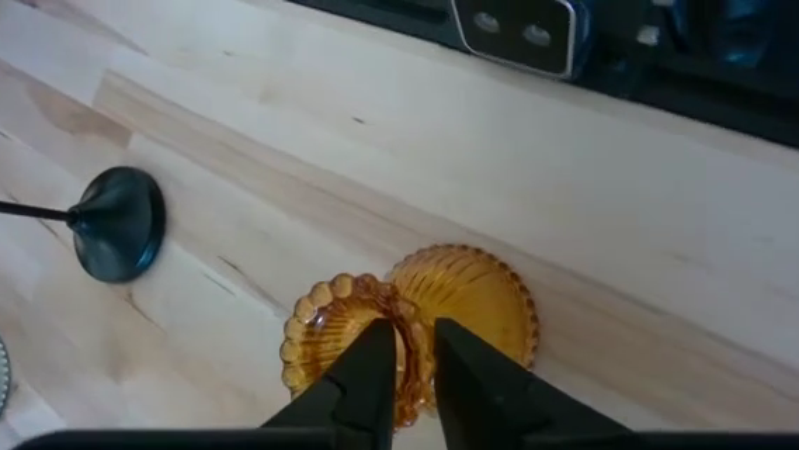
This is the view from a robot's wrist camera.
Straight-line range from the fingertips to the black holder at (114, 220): 211 mm.
